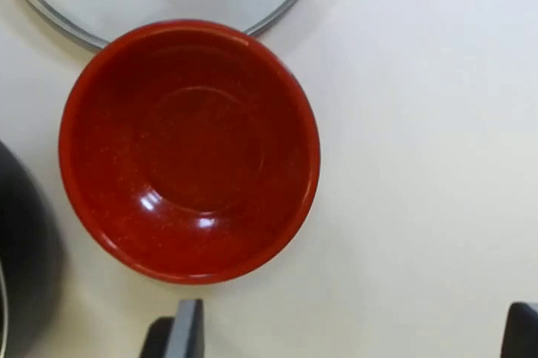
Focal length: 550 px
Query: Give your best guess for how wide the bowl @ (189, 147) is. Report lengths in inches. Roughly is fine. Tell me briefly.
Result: Around 6 in, I'd say.
